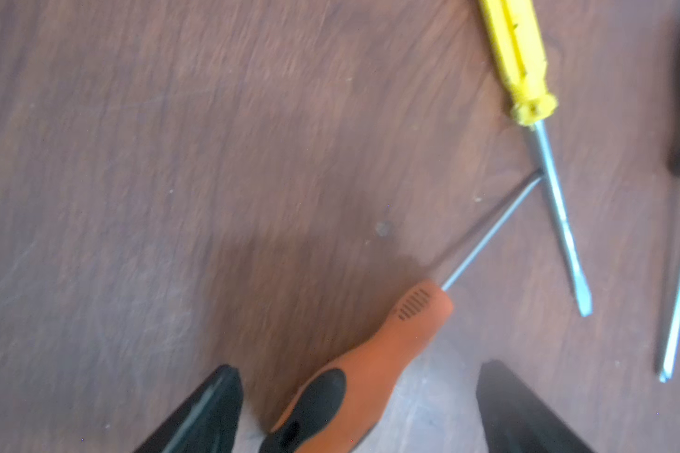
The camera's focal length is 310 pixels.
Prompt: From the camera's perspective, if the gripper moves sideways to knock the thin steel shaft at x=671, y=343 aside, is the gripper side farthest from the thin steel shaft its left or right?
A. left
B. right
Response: A.

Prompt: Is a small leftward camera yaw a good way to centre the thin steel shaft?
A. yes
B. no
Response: B.

